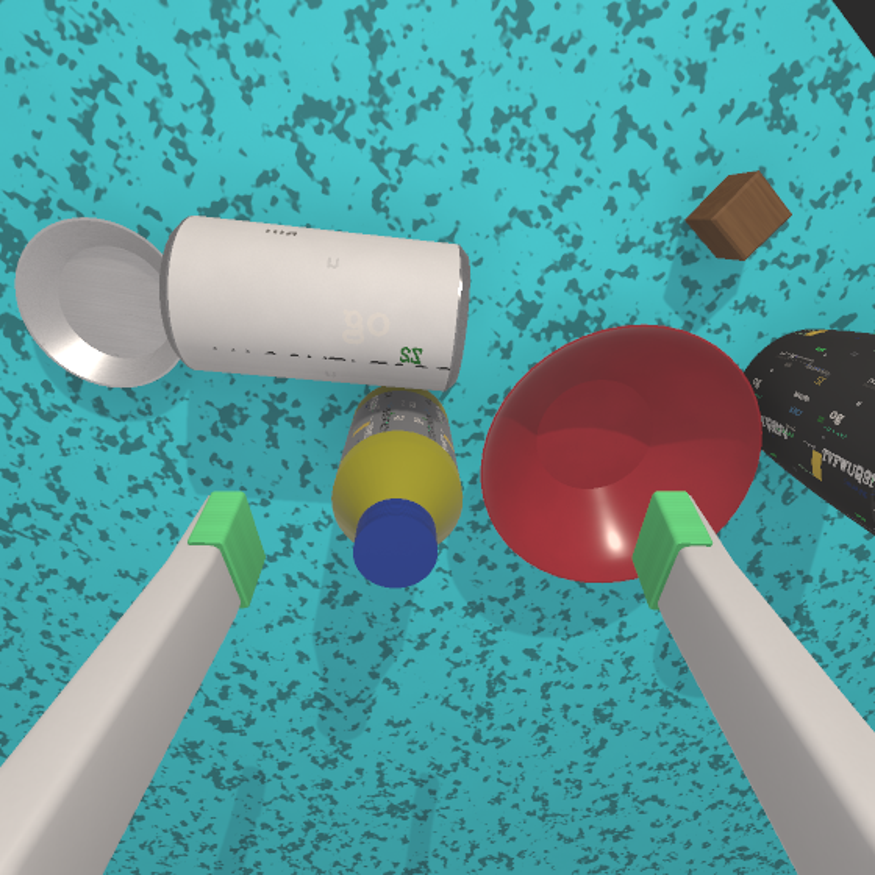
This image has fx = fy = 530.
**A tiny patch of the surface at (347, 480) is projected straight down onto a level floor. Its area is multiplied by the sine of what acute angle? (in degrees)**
30

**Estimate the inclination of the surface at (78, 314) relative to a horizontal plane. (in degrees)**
0

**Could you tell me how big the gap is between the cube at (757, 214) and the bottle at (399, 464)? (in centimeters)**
15

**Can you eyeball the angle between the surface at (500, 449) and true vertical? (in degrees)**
41

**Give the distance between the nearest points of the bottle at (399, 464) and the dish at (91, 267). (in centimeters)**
9

